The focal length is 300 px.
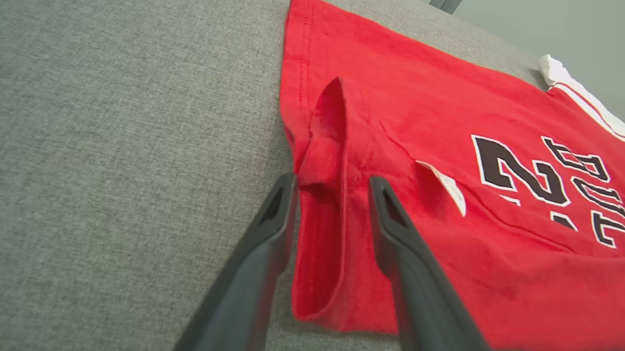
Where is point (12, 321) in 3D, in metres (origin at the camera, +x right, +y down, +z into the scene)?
(-0.097, 0.048, 0.095)

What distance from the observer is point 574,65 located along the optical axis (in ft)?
2.27

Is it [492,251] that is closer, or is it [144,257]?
[144,257]

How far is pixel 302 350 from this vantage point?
0.384ft

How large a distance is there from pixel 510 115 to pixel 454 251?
6.06 inches

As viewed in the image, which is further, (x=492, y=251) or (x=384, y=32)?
(x=384, y=32)

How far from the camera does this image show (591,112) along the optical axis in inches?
11.18

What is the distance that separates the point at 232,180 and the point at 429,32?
0.799 feet

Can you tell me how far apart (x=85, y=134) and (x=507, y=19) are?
808 mm

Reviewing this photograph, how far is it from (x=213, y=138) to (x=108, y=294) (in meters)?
0.08

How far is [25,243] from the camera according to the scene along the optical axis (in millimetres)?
104

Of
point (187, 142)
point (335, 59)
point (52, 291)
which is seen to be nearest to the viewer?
point (52, 291)

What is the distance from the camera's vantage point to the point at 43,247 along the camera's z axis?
0.10 meters

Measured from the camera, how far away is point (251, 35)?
0.623 feet

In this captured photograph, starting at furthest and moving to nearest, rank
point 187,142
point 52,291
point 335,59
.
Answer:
point 335,59
point 187,142
point 52,291

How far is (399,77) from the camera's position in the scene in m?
0.22

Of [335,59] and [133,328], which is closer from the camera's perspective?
[133,328]

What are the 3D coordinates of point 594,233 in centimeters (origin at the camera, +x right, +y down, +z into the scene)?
(19.7, 4.1, 19.7)

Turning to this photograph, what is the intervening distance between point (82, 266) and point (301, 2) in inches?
8.30

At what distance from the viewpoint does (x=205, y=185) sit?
0.13 m

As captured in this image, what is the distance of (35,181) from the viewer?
11.3cm

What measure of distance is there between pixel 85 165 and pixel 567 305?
0.819 ft

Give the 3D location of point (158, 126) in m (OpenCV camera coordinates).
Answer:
(-0.070, -0.022, 0.138)
